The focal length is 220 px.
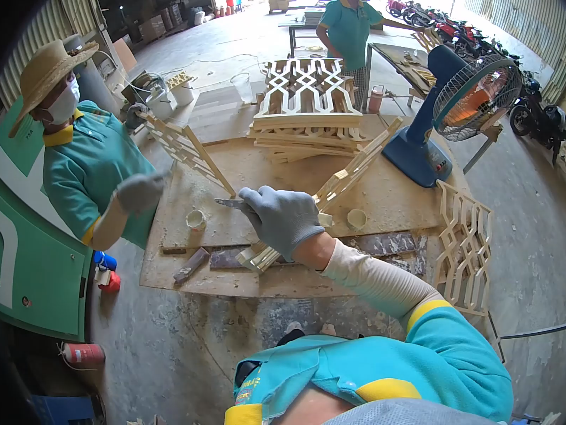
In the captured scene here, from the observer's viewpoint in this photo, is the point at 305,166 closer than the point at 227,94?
Yes

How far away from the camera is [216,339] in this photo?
1222 mm

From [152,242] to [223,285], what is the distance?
0.339 meters

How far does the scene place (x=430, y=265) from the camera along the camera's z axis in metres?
0.547

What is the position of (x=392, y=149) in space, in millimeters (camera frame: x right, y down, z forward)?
(409, -240, 724)

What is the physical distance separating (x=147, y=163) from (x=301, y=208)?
721 millimetres

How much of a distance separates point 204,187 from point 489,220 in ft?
3.681

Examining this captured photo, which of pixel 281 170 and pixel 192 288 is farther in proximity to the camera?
pixel 281 170

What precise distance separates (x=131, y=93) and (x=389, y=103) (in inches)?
154.57

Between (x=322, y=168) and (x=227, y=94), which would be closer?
(x=322, y=168)

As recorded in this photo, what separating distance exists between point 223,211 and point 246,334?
0.946 meters

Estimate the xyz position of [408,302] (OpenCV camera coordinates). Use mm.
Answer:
(198, 146, 284)

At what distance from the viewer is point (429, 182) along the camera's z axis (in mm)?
652

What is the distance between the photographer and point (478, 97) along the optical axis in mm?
343

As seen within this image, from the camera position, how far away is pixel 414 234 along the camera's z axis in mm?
612

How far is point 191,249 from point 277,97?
0.611 m

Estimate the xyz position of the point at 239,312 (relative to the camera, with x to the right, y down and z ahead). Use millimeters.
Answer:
(-301, 659, 1328)

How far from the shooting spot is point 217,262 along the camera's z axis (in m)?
0.639

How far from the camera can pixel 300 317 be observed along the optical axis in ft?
4.174

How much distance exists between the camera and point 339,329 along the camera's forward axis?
118.9 cm

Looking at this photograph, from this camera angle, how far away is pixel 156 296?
1.405m

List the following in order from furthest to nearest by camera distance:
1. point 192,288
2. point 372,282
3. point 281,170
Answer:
point 281,170 → point 192,288 → point 372,282

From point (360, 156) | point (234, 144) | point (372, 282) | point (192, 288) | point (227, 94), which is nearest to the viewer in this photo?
point (372, 282)
